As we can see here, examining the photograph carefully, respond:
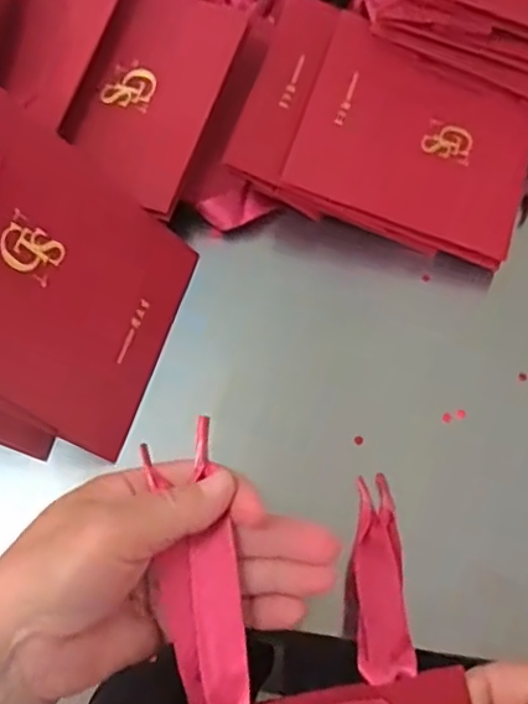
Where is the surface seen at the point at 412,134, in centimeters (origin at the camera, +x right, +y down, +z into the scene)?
(9.0, -13.1, 45.8)

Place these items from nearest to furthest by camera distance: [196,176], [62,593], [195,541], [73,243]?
[62,593] → [195,541] → [73,243] → [196,176]

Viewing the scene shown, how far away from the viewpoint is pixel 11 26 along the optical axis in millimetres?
473

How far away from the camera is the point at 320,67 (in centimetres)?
46.8

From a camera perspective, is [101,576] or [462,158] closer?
[101,576]

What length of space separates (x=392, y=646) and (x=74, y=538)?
0.141 m

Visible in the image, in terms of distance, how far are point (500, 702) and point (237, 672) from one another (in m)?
0.114

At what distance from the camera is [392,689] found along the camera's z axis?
0.907ft

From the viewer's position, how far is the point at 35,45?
460 millimetres

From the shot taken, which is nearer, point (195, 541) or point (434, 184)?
point (195, 541)

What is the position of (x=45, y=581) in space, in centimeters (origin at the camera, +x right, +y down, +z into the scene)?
(-7.8, 8.2, 24.5)

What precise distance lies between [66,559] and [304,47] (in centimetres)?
36.0

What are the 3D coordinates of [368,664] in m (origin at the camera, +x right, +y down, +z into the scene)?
(0.044, 0.130, 0.283)

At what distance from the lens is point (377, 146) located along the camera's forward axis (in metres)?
0.451

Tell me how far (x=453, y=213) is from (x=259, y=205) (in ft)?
0.381

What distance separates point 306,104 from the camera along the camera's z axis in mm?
454

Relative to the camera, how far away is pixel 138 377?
0.381 meters

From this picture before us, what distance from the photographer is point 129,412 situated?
375 mm

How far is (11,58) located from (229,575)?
35.4 centimetres

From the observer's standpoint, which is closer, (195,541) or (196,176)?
(195,541)

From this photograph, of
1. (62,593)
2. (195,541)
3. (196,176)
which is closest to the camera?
(62,593)

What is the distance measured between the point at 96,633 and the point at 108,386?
14.4 centimetres

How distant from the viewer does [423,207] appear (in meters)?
0.444
